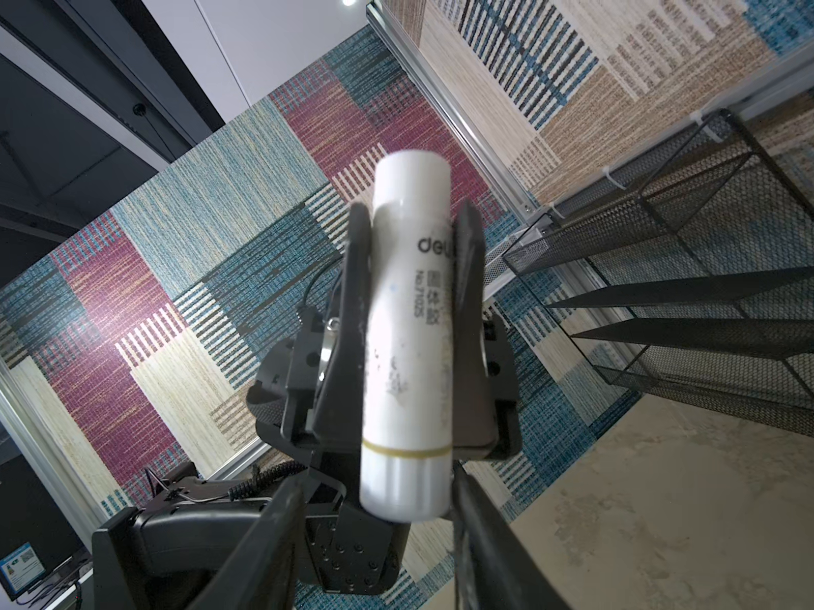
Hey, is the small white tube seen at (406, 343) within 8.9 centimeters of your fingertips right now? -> Yes.
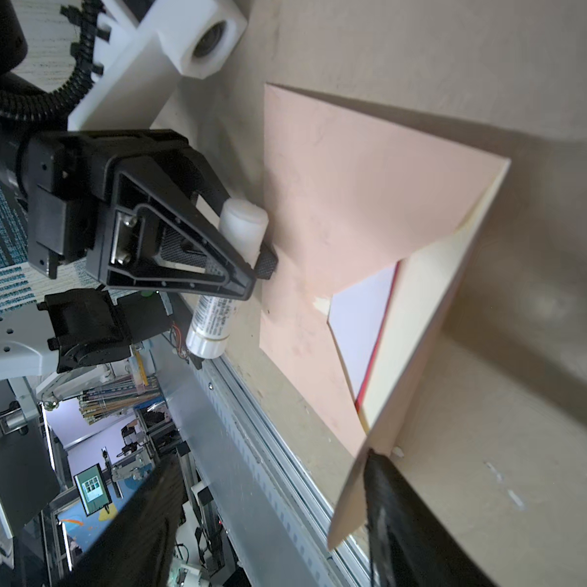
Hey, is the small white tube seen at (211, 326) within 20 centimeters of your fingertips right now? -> Yes.
